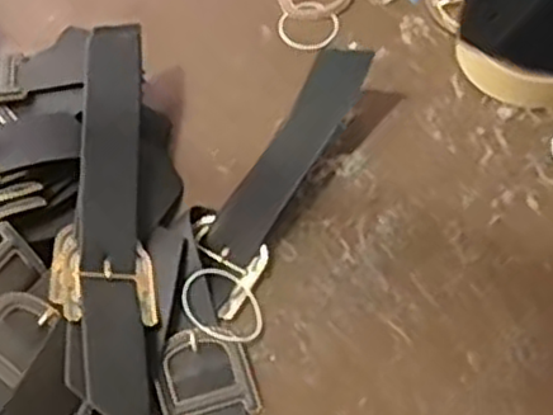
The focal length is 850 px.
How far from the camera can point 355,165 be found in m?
0.497

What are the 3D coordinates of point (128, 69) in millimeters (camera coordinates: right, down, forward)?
(-84, -79, 476)

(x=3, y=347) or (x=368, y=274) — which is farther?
(x=368, y=274)

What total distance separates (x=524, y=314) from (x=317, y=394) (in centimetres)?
11.6

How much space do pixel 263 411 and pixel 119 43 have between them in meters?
0.221

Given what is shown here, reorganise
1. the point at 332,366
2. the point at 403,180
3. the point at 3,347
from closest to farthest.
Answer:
the point at 3,347, the point at 332,366, the point at 403,180

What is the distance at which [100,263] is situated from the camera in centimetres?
42.9

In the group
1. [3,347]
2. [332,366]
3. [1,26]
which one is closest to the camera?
[3,347]

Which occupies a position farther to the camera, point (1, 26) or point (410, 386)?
point (1, 26)

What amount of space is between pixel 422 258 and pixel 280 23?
0.190 metres

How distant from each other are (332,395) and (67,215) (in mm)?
167

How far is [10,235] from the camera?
0.418 metres

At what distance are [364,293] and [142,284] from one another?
11.7 cm

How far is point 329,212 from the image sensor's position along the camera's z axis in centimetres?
48.0

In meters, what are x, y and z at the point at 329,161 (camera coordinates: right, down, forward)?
(0.030, -0.026, 0.496)

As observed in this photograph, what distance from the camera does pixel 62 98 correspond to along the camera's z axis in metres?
0.468

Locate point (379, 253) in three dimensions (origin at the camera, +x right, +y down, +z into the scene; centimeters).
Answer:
(5.5, 2.5, 46.5)

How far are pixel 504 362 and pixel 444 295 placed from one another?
4.4 centimetres

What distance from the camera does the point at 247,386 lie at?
1.381 feet

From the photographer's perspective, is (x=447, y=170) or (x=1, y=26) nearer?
(x=447, y=170)

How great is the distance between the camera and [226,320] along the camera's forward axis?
441 millimetres

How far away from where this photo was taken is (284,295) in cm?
45.1

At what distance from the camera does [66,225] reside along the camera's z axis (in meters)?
0.442
